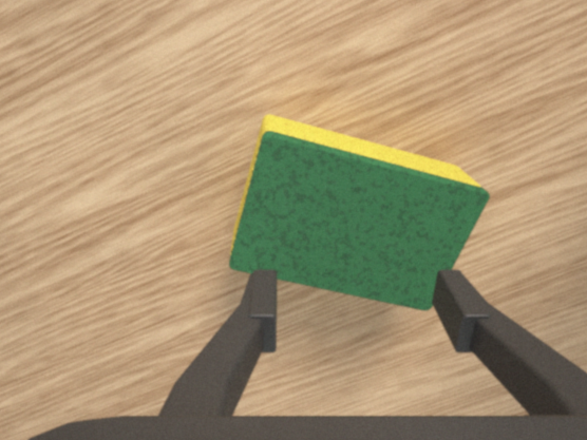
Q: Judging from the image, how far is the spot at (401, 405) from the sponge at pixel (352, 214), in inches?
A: 6.2
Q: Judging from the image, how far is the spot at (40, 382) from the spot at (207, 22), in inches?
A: 8.4
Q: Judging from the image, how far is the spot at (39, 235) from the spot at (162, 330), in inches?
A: 3.0
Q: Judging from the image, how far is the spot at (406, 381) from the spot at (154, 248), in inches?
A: 6.5
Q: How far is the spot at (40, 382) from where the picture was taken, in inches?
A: 9.6
